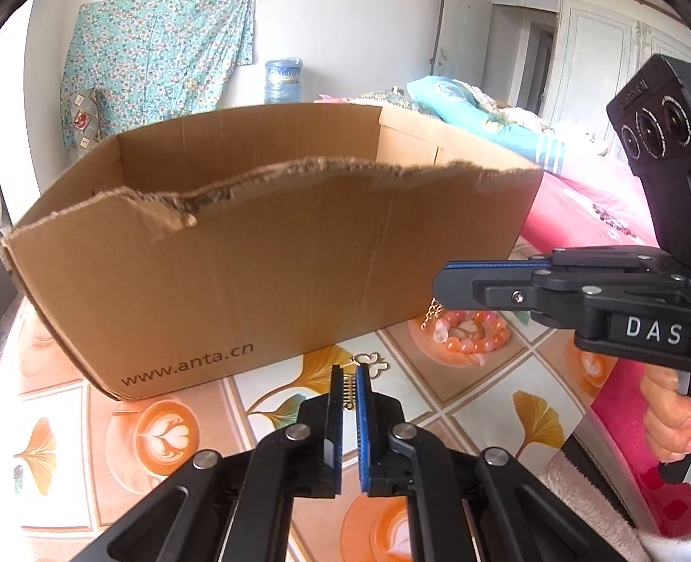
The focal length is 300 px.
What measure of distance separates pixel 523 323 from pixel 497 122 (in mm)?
674

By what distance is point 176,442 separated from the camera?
0.111m

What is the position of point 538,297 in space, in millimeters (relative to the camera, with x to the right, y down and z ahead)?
(70, 4, 90)

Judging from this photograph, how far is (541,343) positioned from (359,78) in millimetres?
2277

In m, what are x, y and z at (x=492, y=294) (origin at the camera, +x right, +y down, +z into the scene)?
(0.059, 0.004, 0.108)

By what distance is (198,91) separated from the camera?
56.29 inches

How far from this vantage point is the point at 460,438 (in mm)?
132

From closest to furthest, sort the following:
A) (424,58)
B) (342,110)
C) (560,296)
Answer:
(560,296) < (342,110) < (424,58)

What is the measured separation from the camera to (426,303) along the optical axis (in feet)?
0.626

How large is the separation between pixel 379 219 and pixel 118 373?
141mm

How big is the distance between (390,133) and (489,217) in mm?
194

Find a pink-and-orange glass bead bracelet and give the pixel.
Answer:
(472, 331)

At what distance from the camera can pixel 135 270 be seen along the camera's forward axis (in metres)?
0.084

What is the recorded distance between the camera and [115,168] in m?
0.185

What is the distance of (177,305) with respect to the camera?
0.102 metres

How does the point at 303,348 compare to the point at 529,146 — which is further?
the point at 529,146

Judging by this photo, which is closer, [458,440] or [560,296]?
[560,296]

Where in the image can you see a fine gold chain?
[433, 312]

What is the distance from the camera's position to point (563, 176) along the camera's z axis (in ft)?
1.798
